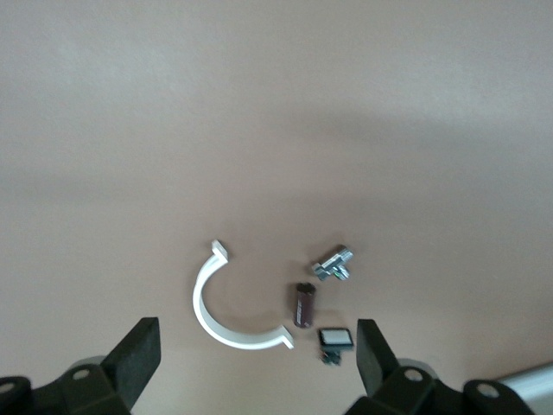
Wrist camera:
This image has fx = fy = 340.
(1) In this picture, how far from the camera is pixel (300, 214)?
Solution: The camera is 461 mm from pixel (300, 214).
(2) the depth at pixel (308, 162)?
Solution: About 438 mm.
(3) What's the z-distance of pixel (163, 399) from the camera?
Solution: Depth: 550 mm.
